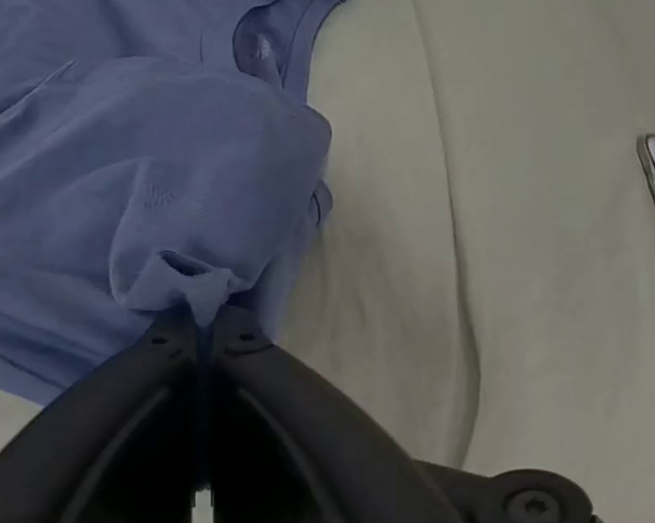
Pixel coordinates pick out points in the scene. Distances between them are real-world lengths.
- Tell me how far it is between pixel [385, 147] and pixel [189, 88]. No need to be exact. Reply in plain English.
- Best guess: 0.12 meters.
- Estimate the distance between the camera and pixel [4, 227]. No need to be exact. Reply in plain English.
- It's about 0.16 meters away.
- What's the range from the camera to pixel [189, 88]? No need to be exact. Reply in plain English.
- Approximately 0.17 meters.
